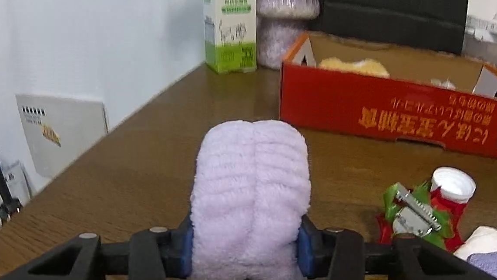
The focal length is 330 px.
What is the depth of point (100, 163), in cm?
28.2
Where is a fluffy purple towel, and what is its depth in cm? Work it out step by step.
Location: (250, 196)
Opposite edges: (191, 204), (308, 204)
Size in the image = 308 - 191 = 117 px
Physical size: about 4.8 cm
Distance = focal length * physical size / size in the image = 330 * 4.8 / 117 = 13.5 cm
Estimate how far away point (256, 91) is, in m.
0.458
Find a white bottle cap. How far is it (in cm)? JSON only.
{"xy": [458, 188], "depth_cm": 22.4}
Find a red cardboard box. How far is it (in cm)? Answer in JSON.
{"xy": [489, 117], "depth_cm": 27.8}
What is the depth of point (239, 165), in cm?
13.6
